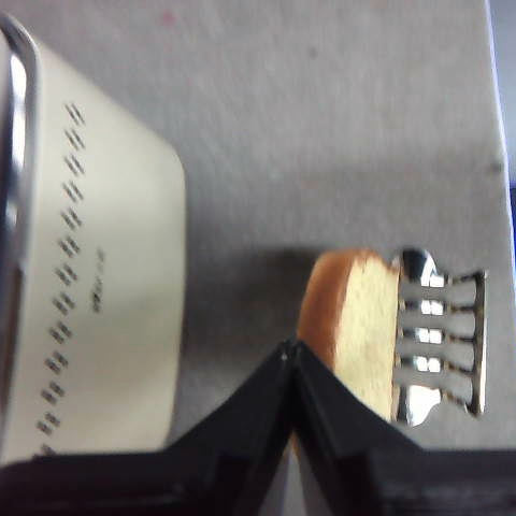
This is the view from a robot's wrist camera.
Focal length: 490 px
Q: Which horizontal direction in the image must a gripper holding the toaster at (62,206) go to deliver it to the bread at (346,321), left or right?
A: Right
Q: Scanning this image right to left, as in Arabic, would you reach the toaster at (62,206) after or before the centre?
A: After
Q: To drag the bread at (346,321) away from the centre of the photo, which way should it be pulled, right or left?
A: Right
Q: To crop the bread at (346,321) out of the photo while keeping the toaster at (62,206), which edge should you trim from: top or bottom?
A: Bottom
